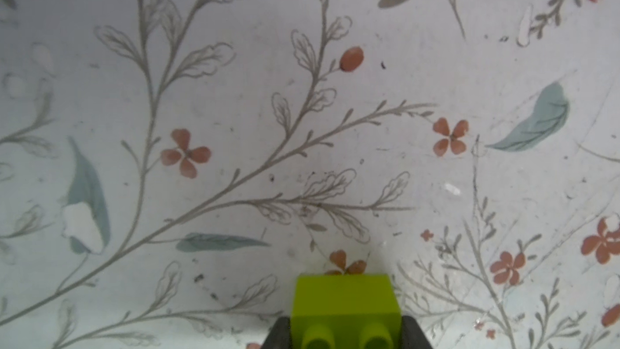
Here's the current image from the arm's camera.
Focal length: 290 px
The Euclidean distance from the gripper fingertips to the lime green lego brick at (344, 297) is 1.6 cm.
